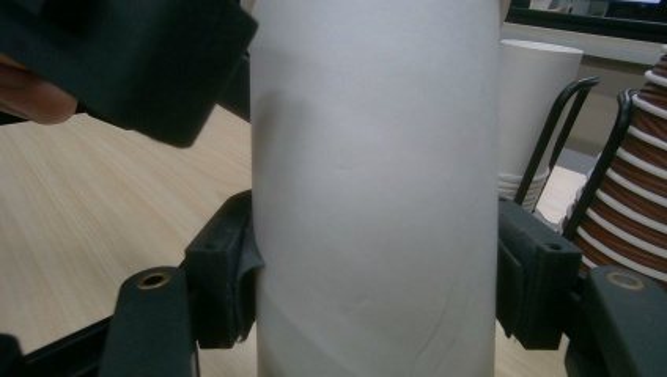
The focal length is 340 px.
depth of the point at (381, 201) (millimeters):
65
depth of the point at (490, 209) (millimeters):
73
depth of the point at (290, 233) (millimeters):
69
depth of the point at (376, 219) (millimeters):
65
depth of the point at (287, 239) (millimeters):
70
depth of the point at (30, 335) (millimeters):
175
